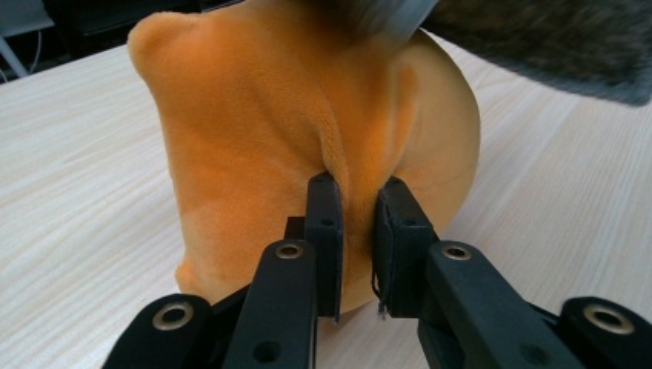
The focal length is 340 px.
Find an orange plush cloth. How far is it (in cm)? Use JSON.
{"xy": [292, 100], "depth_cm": 11.6}
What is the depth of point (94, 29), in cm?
101.6
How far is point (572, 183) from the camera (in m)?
0.21
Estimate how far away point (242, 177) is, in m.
0.12
